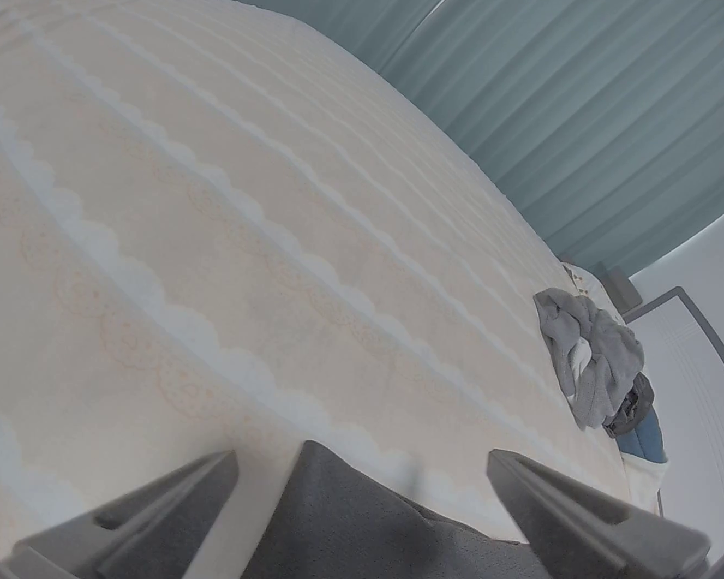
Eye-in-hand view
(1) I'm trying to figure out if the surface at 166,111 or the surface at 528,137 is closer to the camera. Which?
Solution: surface at 166,111
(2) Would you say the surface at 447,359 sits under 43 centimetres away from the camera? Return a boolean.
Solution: True
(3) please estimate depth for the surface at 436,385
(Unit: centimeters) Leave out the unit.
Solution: 16.5
